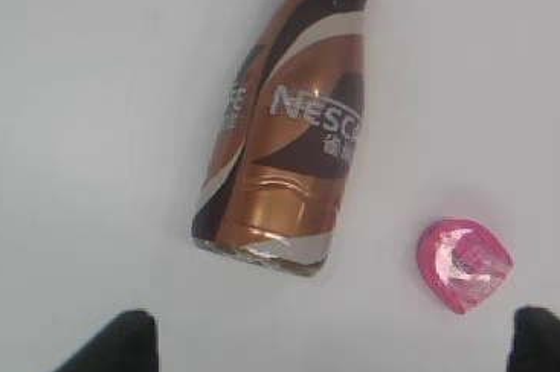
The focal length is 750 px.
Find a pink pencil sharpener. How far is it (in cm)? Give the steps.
Position in the image: (466, 264)
Edge pixels: (432, 225), (491, 295)
Span in the image = sqrt((491 - 432)**2 + (295 - 225)**2) = 92 px
Physical span ~ 4.1 cm
Distance from the camera = focal length * physical span / span in the image = 750 * 4.1 / 92 = 33.4 cm
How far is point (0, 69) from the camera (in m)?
0.33
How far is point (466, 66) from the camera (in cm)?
36.3
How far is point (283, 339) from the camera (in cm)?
34.0
